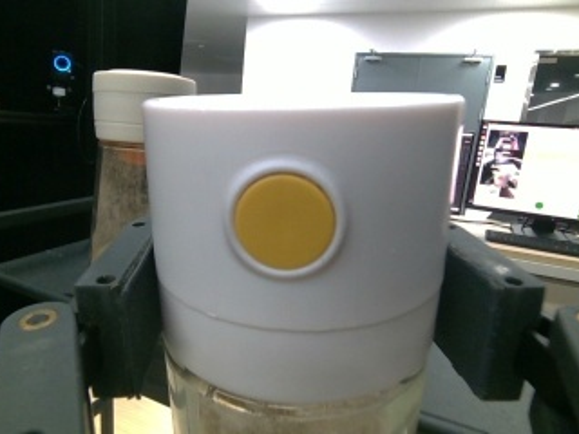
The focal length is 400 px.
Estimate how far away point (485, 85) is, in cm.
280.2
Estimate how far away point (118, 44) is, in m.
1.469
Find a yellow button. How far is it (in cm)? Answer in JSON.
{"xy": [283, 208], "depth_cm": 5.1}
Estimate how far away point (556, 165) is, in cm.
143.9
